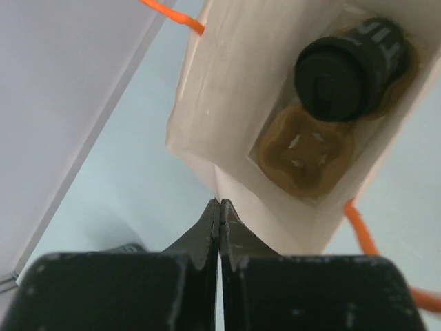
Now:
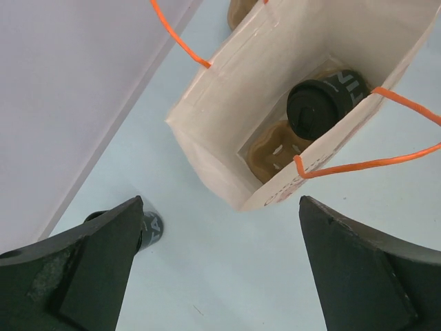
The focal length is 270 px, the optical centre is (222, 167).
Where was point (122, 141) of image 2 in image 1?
[99, 158]
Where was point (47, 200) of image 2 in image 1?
[22, 222]
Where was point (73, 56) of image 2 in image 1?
[17, 66]
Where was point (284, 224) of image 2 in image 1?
hidden
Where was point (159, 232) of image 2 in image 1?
hidden
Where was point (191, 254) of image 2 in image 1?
hidden
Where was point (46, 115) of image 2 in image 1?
out of view
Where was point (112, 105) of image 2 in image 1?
[84, 115]
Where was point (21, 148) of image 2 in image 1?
out of view
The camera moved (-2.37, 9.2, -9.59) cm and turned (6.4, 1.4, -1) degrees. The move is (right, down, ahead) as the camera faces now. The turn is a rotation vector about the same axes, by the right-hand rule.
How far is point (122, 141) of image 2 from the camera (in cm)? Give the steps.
In image 1: (99, 158)
Lens distortion: small
Corrected for the turn = (99, 158) rotated by (-6.4, -1.4, 1) degrees = (91, 186)
Parallax in y = 186 - 141 = 45 px
Pixels from centre = 186 - 167 = 19 px
Depth = (focal length · move down - pixels from centre · move ahead) / parallax = (270 · 9.2 - 19 · (-9.59)) / 45 = (2484 - (-182.21)) / 45 = 2666.21 / 45 = 59.2 cm
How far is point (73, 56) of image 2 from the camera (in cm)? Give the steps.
In image 1: (17, 66)
Lens distortion: small
Corrected for the turn = (17, 66) rotated by (-6.4, -1.4, 1) degrees = (15, 94)
Parallax in x = 15 - 73 = -58 px
Pixels from centre = 15 - 222 = -207 px
Depth = (focal length · move right - pixels from centre · move ahead) / parallax = (270 · (-2.37) - (-207) · (-9.59)) / (-58) = (-639.9 - 1985.13) / (-58) = -2625.03 / (-58) = 45.3 cm
